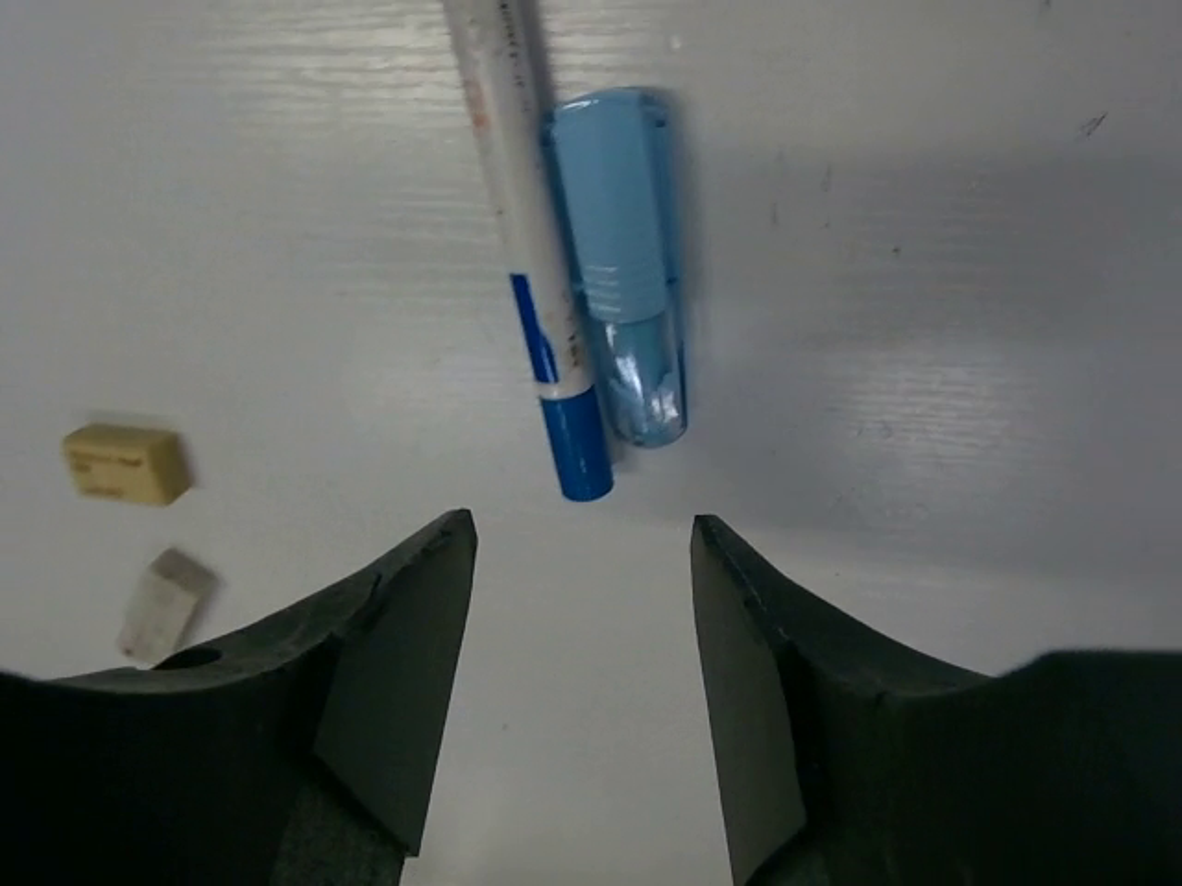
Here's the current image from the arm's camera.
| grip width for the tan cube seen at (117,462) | 0.023 metres |
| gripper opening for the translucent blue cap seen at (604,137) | 0.023 metres |
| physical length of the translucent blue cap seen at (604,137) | 0.083 metres |
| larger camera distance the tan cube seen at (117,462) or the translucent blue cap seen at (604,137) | the tan cube |
